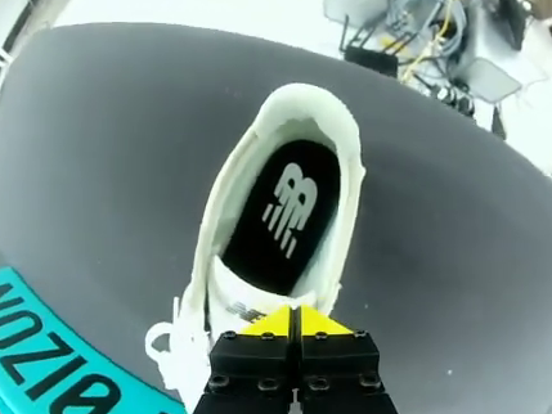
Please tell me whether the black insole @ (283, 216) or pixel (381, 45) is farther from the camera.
The more distant is pixel (381, 45).
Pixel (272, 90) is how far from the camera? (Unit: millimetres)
That's 225 mm.
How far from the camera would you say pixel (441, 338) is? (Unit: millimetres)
The depth is 211 mm.
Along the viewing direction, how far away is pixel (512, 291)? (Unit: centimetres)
20.2 cm, roughly.
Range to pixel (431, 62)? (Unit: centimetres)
79.1 cm or so.
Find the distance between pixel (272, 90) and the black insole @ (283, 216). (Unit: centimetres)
~11.7 cm
